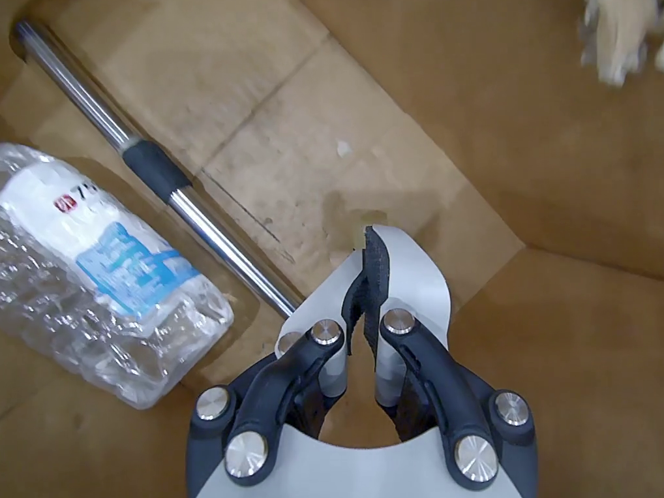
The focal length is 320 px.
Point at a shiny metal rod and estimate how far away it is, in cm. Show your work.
Position in the image: (121, 130)
Opposite edges: (141, 180), (166, 155)
Apparent size = sqrt((166 - 141)^2 + (180 - 155)^2) = 35 px
Actual size: about 1.9 cm
Distance from the camera = focal length * actual size / apparent size = 320 * 1.9 / 35 = 17.4 cm
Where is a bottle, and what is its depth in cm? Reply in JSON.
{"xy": [72, 274], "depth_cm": 14.7}
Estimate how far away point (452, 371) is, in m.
0.077
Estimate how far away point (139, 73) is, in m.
0.177
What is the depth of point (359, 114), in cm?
19.0
